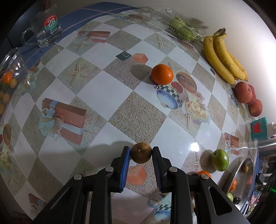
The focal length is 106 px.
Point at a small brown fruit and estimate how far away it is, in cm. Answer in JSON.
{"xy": [141, 152], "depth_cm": 10.9}
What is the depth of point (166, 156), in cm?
14.7
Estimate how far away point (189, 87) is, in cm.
18.5
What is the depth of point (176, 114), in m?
0.165
